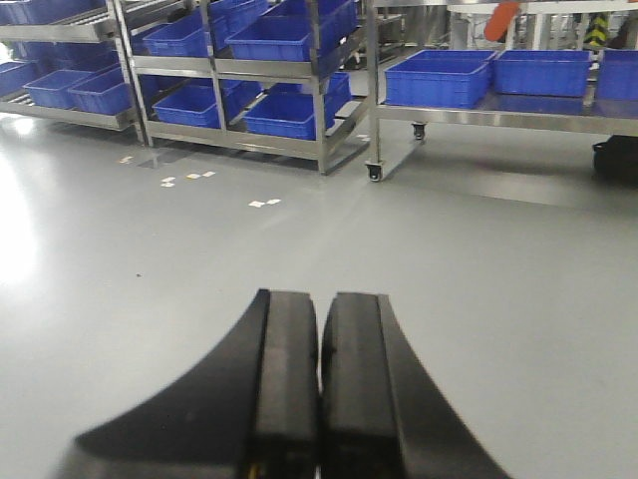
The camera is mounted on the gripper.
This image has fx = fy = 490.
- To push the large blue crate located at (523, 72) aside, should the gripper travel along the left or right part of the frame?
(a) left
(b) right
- b
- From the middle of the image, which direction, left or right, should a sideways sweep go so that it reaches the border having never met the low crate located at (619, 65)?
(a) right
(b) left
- b
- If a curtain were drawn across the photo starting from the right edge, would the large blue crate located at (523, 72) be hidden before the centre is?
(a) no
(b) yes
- b
